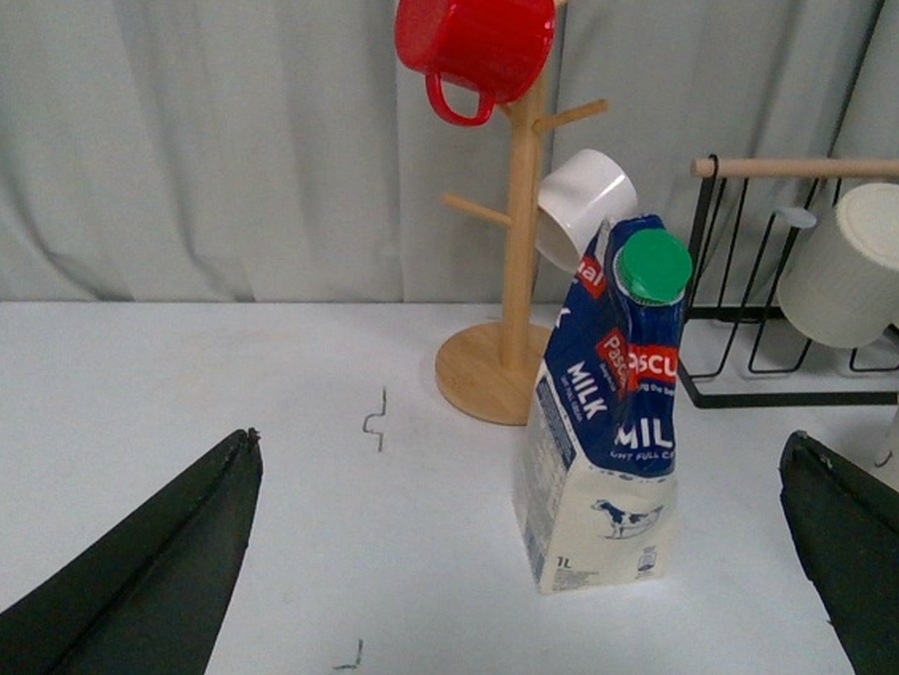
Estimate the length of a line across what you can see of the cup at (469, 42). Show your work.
Real span: about 8.7 cm
Edges: (395, 18), (542, 66)
Span in the image = sqrt((542 - 395)^2 + (66 - 18)^2) = 155 px
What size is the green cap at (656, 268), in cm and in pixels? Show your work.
Real span: about 3.1 cm
Edges: (628, 240), (681, 293)
Span in the image = sqrt((681 - 628)^2 + (293 - 240)^2) = 75 px
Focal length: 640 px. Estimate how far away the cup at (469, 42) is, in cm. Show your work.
Distance = focal length * real span / span in the image = 640 * 8.7 / 155 = 35.9 cm
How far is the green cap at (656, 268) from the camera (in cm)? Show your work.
Distance = focal length * real span / span in the image = 640 * 3.1 / 75 = 26.5 cm
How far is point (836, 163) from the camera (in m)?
0.482
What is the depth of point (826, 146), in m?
0.529
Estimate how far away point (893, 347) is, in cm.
54.7
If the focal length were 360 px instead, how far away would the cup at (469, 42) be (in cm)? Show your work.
Distance = focal length * real span / span in the image = 360 * 8.7 / 155 = 20.2 cm
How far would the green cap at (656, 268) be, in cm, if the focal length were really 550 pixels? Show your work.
Distance = focal length * real span / span in the image = 550 * 3.1 / 75 = 22.7 cm
